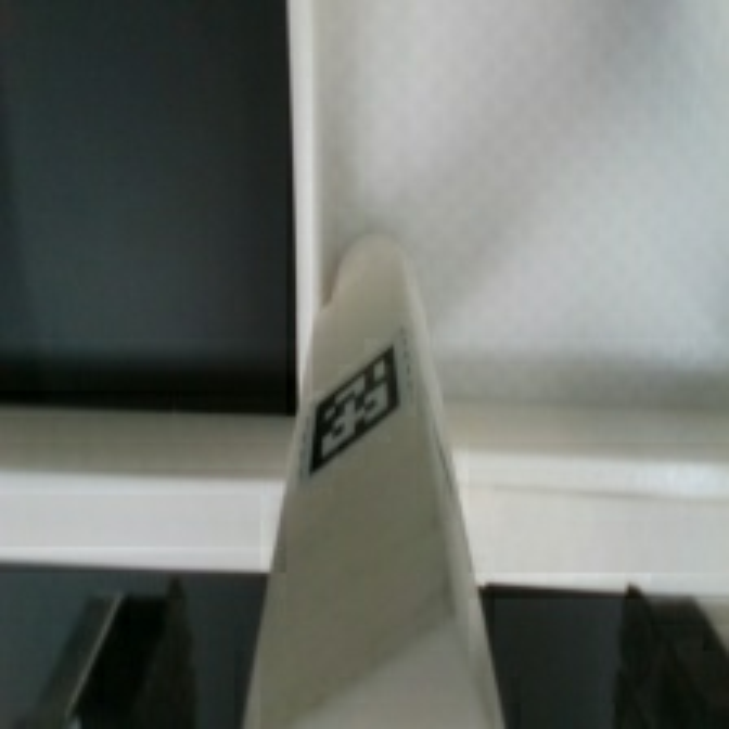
So is the spot at pixel (131,408) further from the camera than 49 centimeters, would you say? (Y/N)
=> N
How far from the camera would you say the spot at pixel (346,213) is in cm? Round it.
=> 18
What distance separates the spot at pixel (37,34) from the camera in cm? Round it.
=> 17
Estimate how far from the lens the spot at pixel (96,395) is. (in cm) Round it.
=> 20
